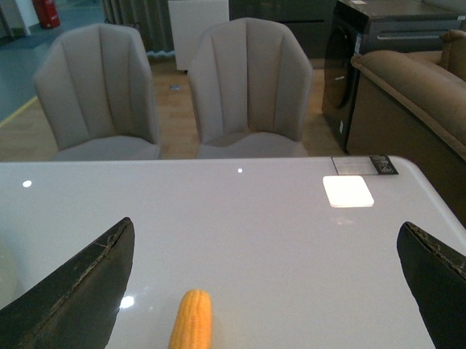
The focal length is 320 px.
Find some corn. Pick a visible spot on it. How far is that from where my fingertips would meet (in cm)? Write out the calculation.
Where the fingertips would meet: at (264, 231), depth ~ 10.0 cm
Corn: at (191, 333), depth ~ 35.8 cm
Forward = object depth - fingertip depth = 35.8 - 10.0 = 25.8 cm
Right of the fingertips ~ -6.1 cm
Down from the fingertips ~ 17.3 cm
Straight-line distance = sqrt(forward**2 + right**2 + down**2) = sqrt(25.8**2 + (-6.1)**2 + 17.3**2) = 31.7 cm
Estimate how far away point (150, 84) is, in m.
1.196
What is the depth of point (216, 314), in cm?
43.2
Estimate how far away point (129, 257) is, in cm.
9.6
